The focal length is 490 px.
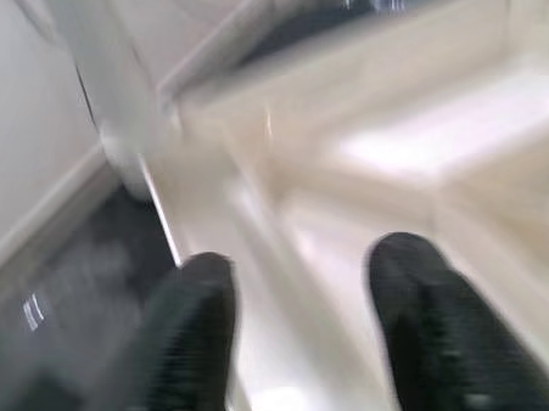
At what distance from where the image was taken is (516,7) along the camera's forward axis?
31.6 centimetres

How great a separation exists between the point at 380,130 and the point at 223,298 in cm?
20.8

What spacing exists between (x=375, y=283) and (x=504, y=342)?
0.032 meters

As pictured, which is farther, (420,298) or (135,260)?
(135,260)

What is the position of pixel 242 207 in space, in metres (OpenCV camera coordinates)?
(-0.017, 0.001, 0.268)

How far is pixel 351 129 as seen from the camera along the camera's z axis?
27.7 centimetres

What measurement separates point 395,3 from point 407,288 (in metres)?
0.379

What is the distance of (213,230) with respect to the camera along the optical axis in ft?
0.853

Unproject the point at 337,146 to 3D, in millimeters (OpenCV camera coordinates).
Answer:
(35, -32, 272)

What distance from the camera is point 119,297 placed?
0.826ft

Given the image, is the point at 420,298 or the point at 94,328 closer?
the point at 420,298

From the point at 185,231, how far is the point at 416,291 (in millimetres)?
197

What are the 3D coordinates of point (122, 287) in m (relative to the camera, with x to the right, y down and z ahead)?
(-0.079, 0.043, 0.256)

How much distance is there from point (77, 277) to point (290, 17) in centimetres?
30.0

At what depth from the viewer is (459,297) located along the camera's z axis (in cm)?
7.2

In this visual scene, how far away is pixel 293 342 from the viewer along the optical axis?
0.193 meters

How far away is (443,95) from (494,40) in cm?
5.9

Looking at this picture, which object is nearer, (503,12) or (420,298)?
(420,298)

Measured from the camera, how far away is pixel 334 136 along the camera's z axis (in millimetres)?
276

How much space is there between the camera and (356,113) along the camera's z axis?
28.6cm

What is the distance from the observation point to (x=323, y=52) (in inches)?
11.53
